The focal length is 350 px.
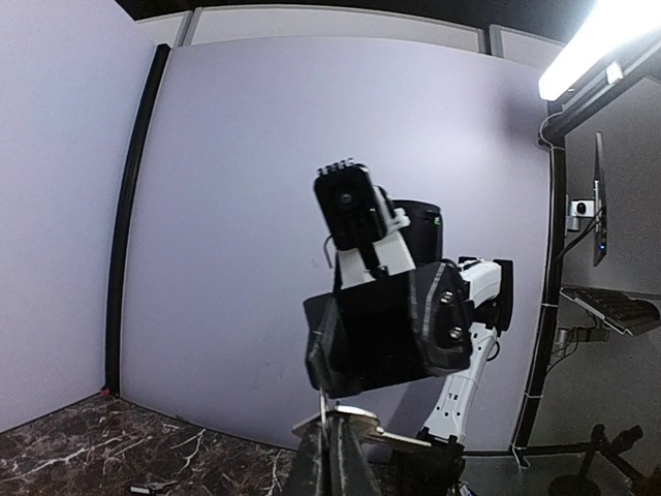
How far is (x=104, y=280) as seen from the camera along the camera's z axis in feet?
2.540

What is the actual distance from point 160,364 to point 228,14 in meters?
1.086

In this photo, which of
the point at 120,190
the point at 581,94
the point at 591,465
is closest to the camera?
the point at 581,94

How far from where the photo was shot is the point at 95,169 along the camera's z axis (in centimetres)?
69.7

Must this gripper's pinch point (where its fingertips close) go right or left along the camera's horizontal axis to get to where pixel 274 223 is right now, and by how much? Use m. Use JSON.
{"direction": "left", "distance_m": 0.105}

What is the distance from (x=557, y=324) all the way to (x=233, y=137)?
2.751 feet

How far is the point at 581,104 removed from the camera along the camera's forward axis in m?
0.483

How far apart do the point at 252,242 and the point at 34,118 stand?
21.11 inches

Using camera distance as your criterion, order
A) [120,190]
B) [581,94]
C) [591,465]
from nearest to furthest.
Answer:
[581,94]
[591,465]
[120,190]

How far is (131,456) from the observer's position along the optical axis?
19.78 inches

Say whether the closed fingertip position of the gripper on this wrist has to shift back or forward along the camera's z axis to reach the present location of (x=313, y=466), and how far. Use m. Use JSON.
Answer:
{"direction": "back", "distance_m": 0.022}

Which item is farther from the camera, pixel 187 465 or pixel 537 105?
pixel 537 105

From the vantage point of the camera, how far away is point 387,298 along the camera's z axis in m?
0.215

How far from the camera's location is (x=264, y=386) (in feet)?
2.442

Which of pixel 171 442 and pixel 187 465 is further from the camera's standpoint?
pixel 171 442

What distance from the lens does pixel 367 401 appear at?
0.708 m

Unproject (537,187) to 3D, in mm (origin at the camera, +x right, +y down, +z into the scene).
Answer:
(471, -135, 670)

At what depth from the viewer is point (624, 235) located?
0.804 metres

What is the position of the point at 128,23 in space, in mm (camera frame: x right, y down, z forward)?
(-485, -567, 671)

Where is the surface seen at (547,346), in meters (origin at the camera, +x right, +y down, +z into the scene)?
(0.484, 0.208, 0.635)

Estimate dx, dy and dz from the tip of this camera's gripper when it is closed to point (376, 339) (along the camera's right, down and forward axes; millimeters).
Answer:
(32, 3, 125)

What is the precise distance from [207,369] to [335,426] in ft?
2.523

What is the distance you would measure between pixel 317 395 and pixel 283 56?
78.9 cm

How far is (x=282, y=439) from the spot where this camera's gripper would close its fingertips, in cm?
75.1

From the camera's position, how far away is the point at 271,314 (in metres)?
0.749

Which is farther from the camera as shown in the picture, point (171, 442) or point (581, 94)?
point (171, 442)

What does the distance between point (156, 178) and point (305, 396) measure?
2.065 feet
